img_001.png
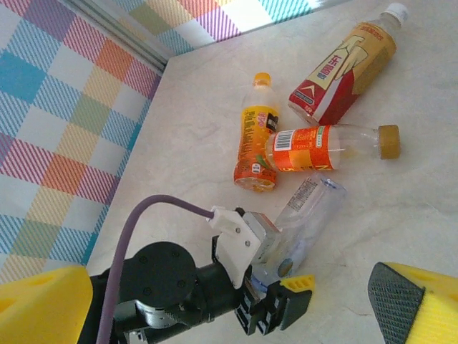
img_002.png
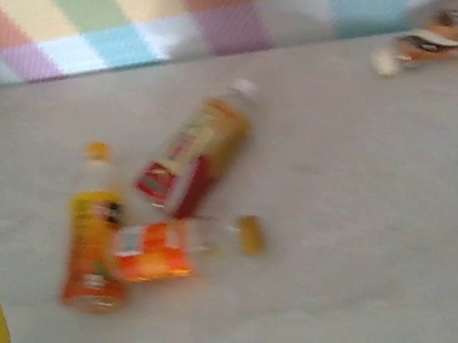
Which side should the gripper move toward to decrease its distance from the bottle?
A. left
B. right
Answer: A.
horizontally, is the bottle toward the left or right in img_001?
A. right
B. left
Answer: A.
